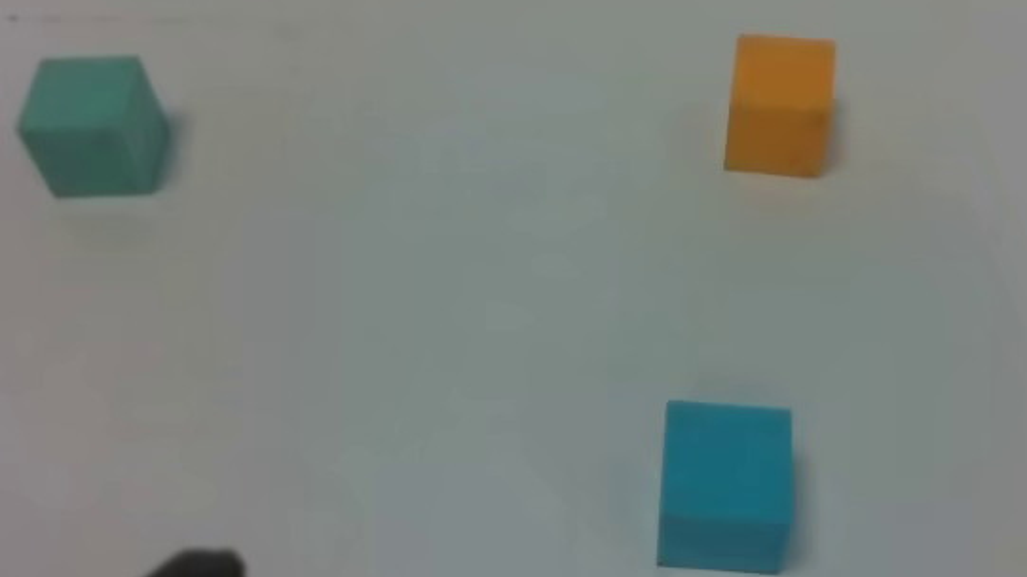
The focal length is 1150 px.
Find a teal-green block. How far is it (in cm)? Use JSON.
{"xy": [92, 126], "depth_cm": 45.7}
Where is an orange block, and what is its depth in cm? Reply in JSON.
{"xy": [781, 107], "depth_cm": 46.2}
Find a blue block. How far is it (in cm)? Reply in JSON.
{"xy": [726, 488], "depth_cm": 36.0}
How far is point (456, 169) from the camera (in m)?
0.498
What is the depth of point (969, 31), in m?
0.550
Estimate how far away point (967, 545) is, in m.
0.389
